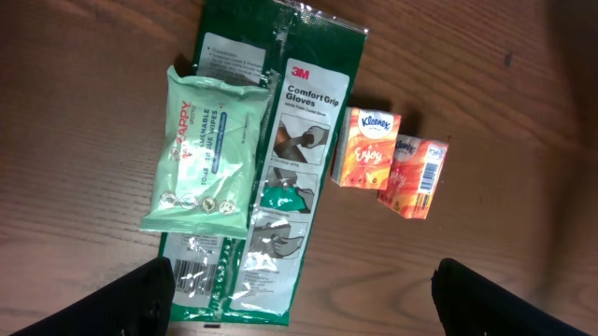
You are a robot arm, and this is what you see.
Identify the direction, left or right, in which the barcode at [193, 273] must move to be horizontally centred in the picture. Right.
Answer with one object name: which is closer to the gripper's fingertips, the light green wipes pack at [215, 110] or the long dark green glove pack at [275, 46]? The light green wipes pack.
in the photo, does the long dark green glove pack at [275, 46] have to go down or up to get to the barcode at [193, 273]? Down.
